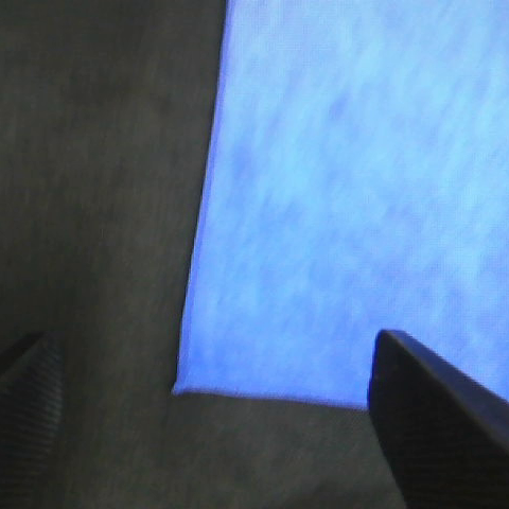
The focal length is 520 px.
From the wrist camera, does the towel seen at column 366, row 203 show up left or right of the gripper?
right
What distance along the pointing axis separates the jaws from the towel seen at column 366, row 203 in centimeters? Leave out the unit.
26.9
